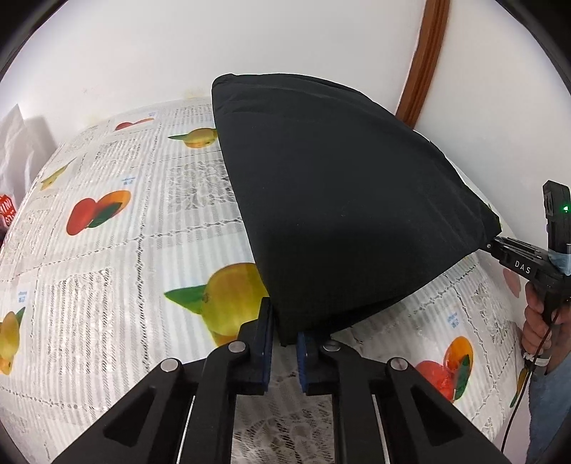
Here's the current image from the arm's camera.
Tell me: the spot at pixel [153, 105] or the spot at pixel [279, 310], which is nearer the camera?
=> spot at pixel [279, 310]
Estimate depth: the spot at pixel [285, 164]. Use cm. Number only.
=> 14.0
Judging from the image, how far is the spot at pixel [233, 291] from the spot at pixel [123, 386]? Use cm. Number only.
=> 9.3
What's the distance from my viewpoint to the spot at pixel [233, 291]? Use cm. Number only.
=> 13.3
For my depth test, please say which of the spot at pixel [410, 89] and the spot at pixel [337, 284] is the farther object.
=> spot at pixel [410, 89]
Taking 6cm as the threshold, is the spot at pixel [123, 386] beyond it from the camera? (Y/N)
=> Y
